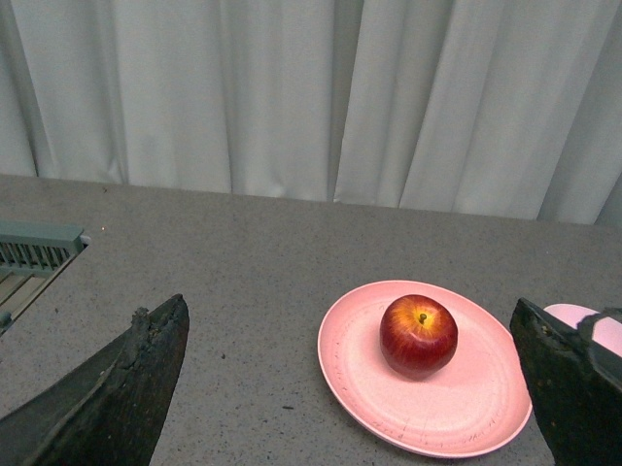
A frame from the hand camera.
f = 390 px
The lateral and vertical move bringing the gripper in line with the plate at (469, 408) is 6 inches right and 11 inches down.
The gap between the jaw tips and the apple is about 12 inches.
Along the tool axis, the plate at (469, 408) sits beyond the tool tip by 7 inches.
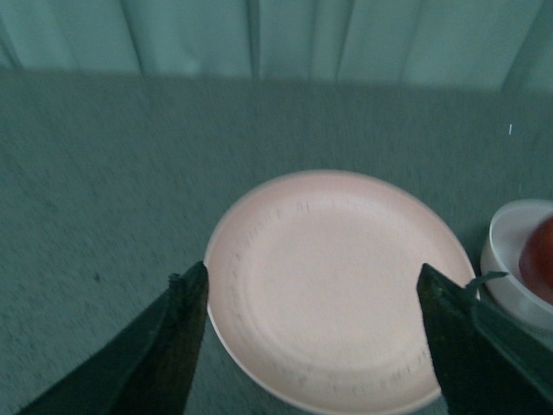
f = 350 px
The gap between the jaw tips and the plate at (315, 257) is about 9 inches.
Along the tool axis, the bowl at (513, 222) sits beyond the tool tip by 8 inches.
